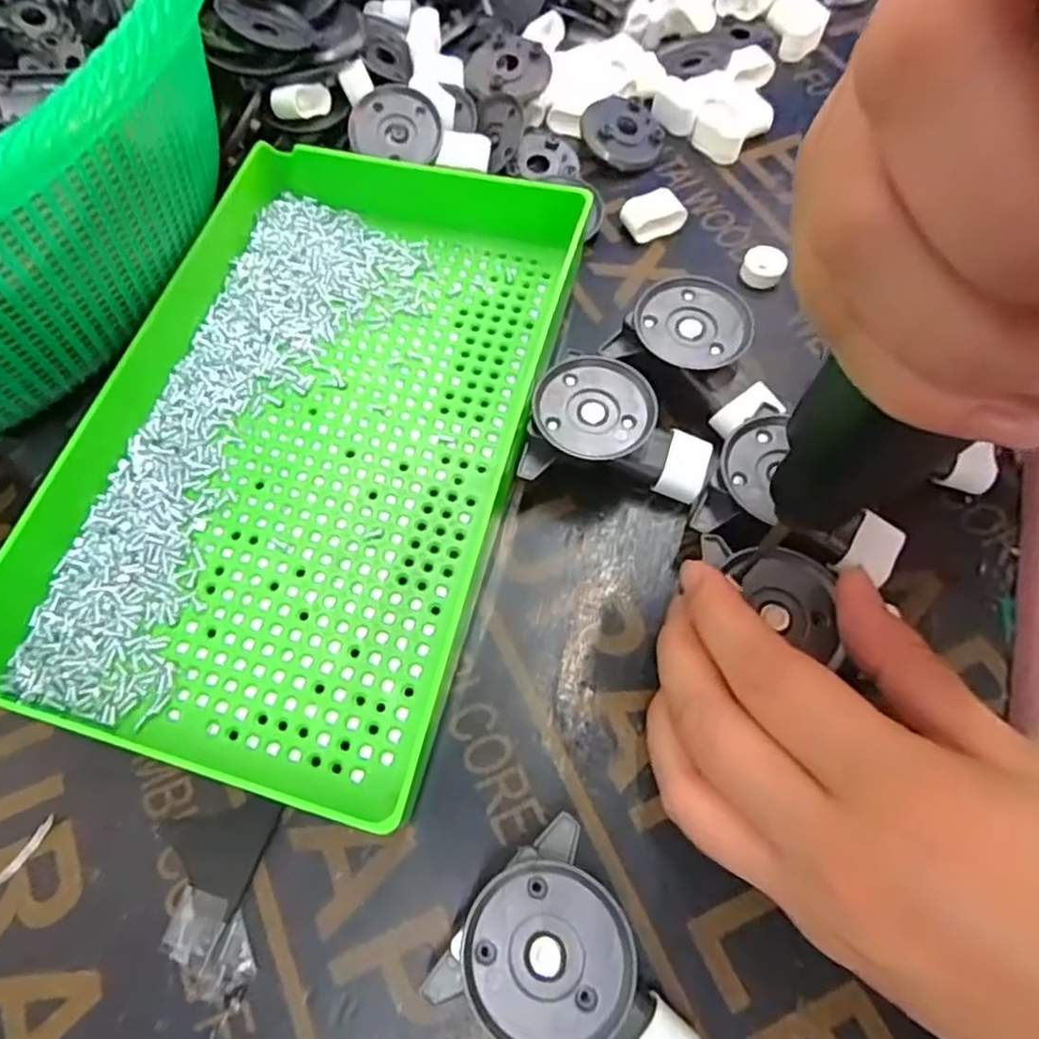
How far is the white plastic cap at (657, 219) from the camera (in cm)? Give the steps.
Edge pixels: (622, 226), (683, 205)
Actual size ~ 2.9 cm
Size in pixels = sqrt((683 - 622)**2 + (226 - 205)**2) = 65 px
Focal length ~ 680 px
Distance = focal length * actual size / size in pixels = 680 * 2.9 / 65 = 30.3 cm
